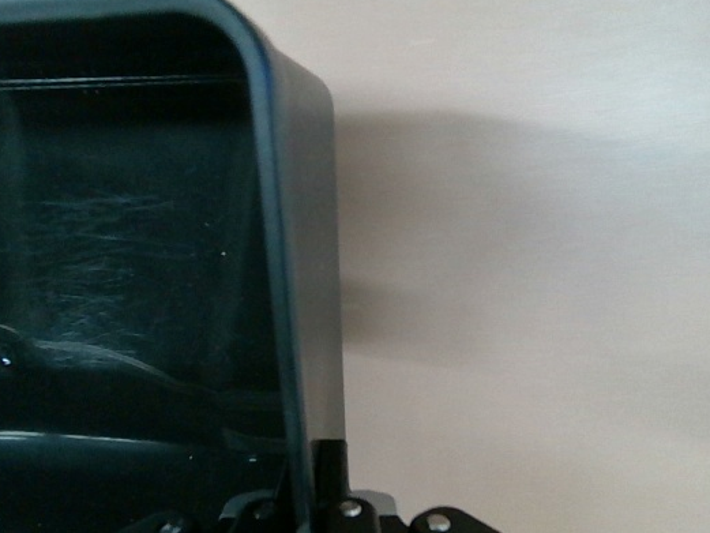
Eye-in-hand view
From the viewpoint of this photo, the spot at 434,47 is twenty-four centimetres away.
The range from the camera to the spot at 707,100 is twenty-two centimetres.
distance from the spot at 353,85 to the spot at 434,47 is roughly four centimetres
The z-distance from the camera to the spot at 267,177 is eight centimetres.
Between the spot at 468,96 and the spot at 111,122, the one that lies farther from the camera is the spot at 468,96.
